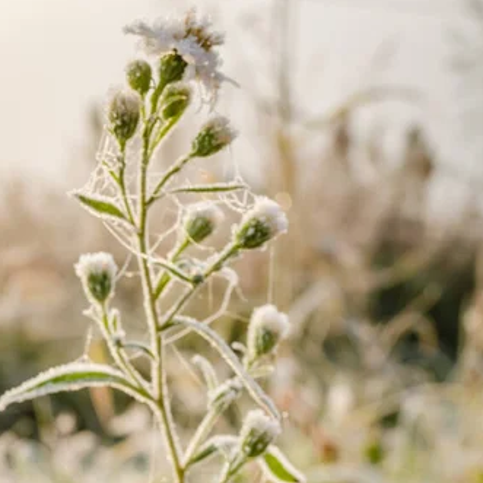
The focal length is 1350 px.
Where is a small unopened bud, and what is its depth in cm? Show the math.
Location: (124, 116)
Opposite edges: (121, 145), (126, 91)
Apparent size = √((126 − 121)² + (145 − 91)²) = 54 px
Physical size ≈ 1.2 cm
Distance = focal length × physical size ÷ apparent size = 1350 × 1.2 ÷ 54 = 30.0 cm
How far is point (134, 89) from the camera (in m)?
0.294
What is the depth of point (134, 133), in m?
0.300
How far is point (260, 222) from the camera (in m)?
0.304
